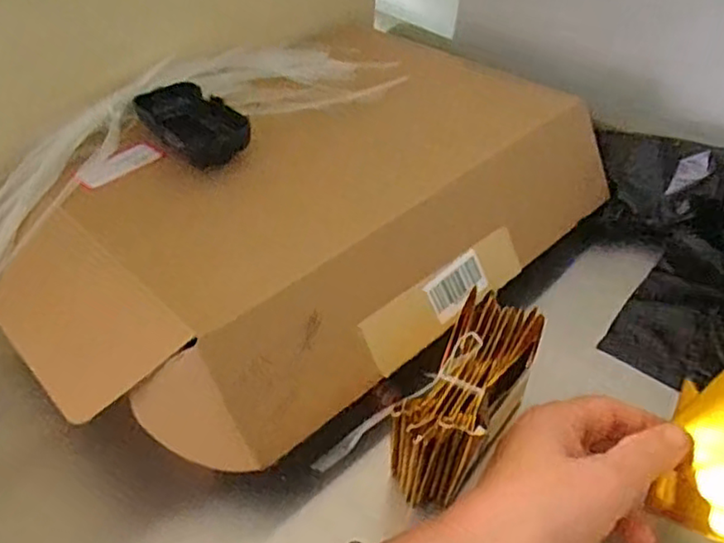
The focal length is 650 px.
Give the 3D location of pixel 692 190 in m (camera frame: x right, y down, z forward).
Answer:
(0.245, -0.060, 0.505)

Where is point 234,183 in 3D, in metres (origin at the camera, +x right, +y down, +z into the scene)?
(-0.091, -0.063, 0.460)

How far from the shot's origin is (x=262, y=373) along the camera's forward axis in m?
0.357

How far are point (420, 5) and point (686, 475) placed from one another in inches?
23.59

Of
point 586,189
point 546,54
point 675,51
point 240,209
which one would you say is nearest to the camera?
point 240,209

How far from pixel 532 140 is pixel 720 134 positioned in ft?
0.602

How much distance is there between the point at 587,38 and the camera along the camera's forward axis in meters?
0.615

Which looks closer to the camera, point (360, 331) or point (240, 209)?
point (360, 331)

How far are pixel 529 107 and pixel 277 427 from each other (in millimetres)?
294

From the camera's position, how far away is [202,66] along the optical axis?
52.3cm

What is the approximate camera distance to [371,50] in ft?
1.914

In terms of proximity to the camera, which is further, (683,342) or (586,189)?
(586,189)

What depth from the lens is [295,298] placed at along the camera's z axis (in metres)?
0.366

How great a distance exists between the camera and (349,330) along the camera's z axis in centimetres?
38.8

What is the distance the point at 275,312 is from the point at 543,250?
21.8 cm

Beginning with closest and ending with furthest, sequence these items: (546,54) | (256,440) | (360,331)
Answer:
(256,440), (360,331), (546,54)

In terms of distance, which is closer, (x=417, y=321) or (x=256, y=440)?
(x=256, y=440)

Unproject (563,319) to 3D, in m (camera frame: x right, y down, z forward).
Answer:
(0.144, 0.035, 0.481)

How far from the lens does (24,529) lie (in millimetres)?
739

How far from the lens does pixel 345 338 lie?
0.385 meters

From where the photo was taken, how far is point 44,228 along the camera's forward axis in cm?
42.4

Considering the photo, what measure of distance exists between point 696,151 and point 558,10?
204 millimetres

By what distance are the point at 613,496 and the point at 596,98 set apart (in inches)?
17.00
